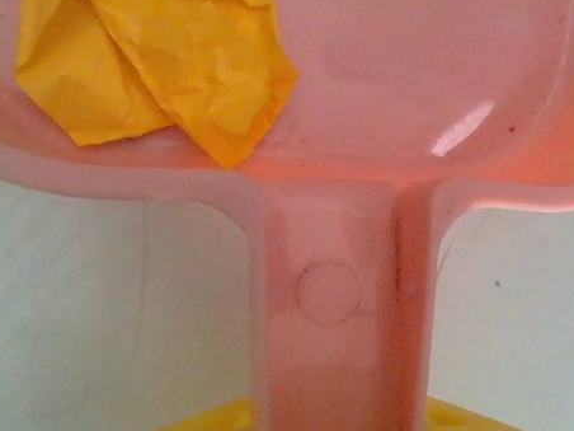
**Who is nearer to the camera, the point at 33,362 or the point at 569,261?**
point at 33,362

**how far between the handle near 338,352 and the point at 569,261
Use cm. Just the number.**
7.8

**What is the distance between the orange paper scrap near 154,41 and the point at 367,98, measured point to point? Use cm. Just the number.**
4.4

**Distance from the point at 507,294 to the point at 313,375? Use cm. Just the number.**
6.4

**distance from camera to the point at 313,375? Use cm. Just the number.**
7.3

